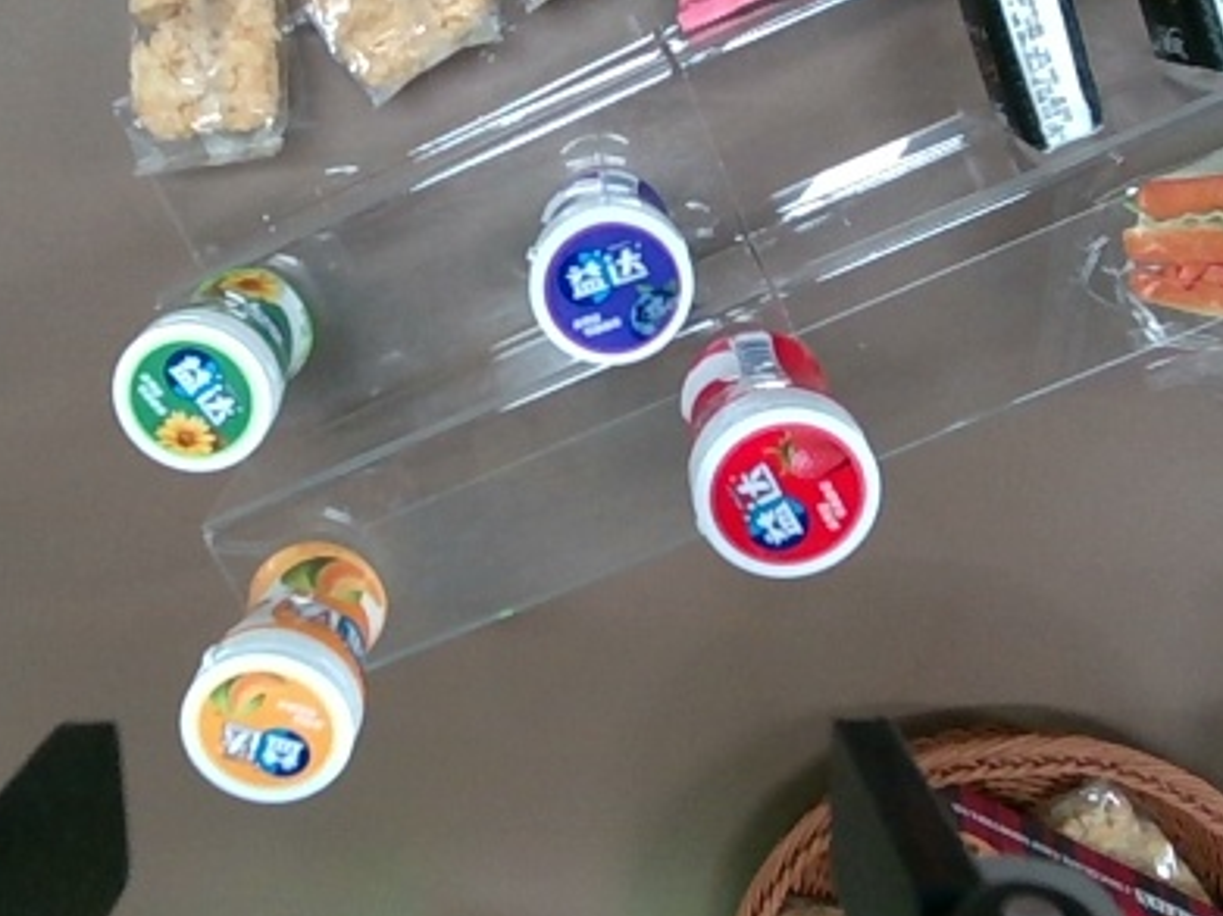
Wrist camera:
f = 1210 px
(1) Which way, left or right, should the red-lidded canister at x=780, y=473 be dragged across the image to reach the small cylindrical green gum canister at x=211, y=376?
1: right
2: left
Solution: 2: left
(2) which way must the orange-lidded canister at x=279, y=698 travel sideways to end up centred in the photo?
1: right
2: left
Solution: 1: right
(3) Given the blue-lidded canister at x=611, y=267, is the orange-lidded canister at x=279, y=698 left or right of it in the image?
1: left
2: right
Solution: 1: left
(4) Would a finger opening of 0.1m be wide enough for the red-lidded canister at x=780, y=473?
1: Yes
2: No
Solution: 1: Yes
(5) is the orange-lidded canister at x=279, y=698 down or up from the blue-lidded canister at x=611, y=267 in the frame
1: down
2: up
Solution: 1: down
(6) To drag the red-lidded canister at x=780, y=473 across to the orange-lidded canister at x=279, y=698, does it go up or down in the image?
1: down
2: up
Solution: 1: down
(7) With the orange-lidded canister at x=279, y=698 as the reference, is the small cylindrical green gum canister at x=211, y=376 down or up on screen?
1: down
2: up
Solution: 2: up
